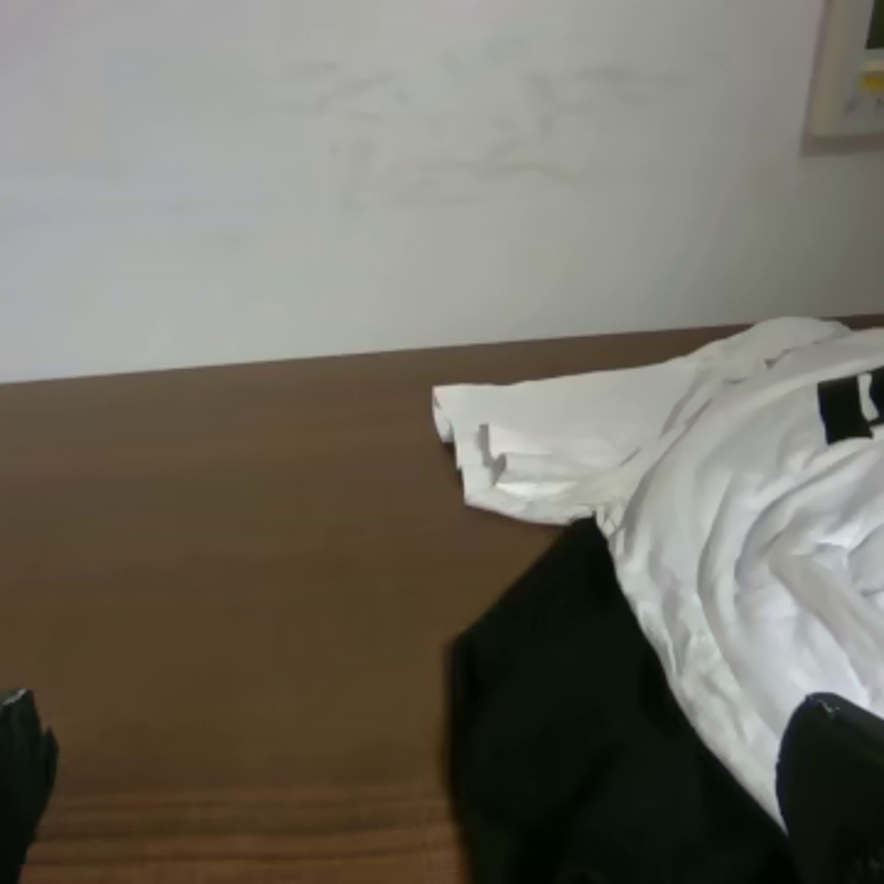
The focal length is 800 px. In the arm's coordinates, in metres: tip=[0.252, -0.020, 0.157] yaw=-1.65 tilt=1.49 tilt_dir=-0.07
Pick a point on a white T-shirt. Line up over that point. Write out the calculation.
White T-shirt: pixel (870, 556)
Where the gripper would land: below the image
Error right in the image ≈ 0.180 m
Error up in the image ≈ 0.200 m
Image right, in the arm's axes = (cos(yaw), sin(yaw)) = (cos(-1.65), sin(-1.65)) = (-0.079, -0.997)
Image up, in the arm's axes = (-sin(yaw), cos(yaw)) = (0.997, -0.079)
Move = error right * image right + error up * image up = 0.180 * (-0.079, -0.997) + 0.200 * (0.997, -0.079) = (0.185, -0.195) m
Target = tip + move = (0.252, -0.020) + (0.185, -0.195) = (0.437, -0.215) m
Length of the move = sqrt(0.185^2 + (-0.195)^2) = 0.269 m
Lined up before the move (within 0.02 m)? 0.269 >= 0.02, so no
